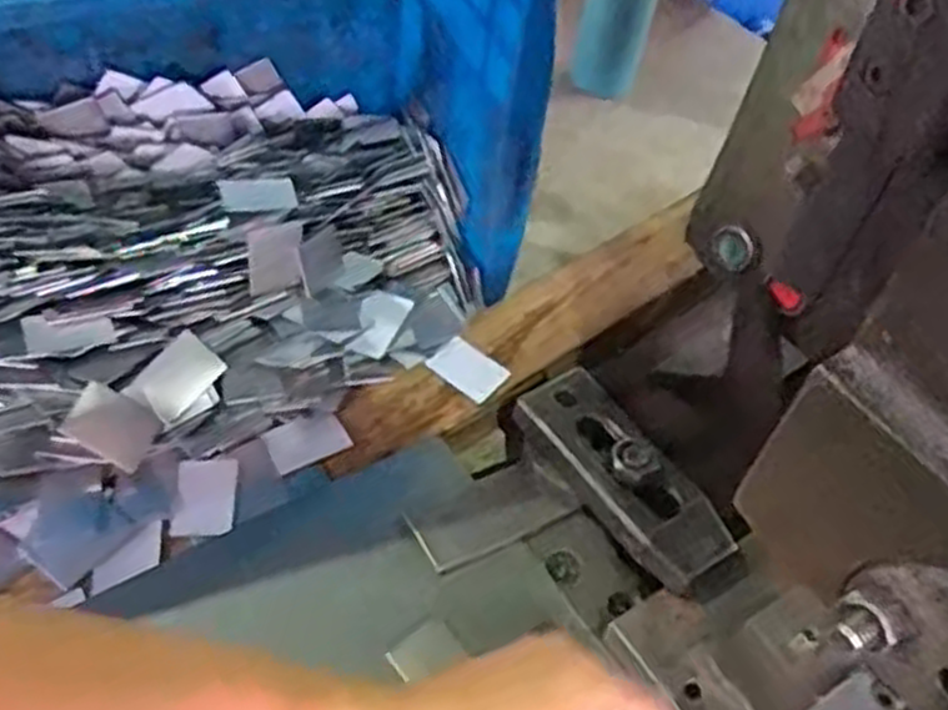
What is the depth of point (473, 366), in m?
0.61
